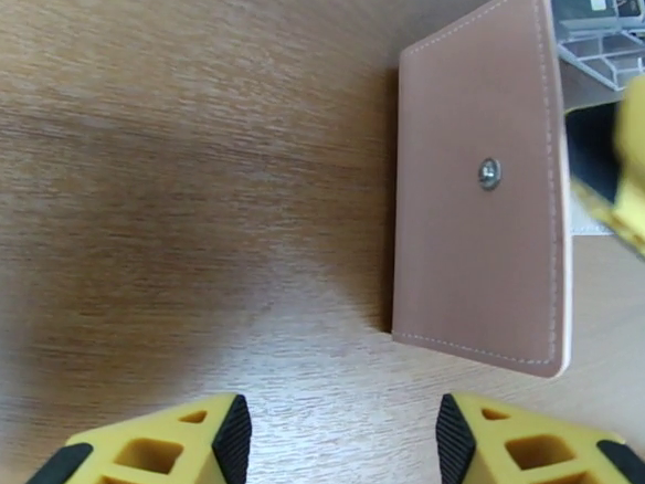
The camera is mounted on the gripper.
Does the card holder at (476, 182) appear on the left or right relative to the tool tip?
Right.
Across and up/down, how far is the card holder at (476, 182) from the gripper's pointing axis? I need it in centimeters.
Right 3.2 cm; up 2.5 cm.
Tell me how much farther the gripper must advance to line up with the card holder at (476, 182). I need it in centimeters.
Roughly 5.2 cm.
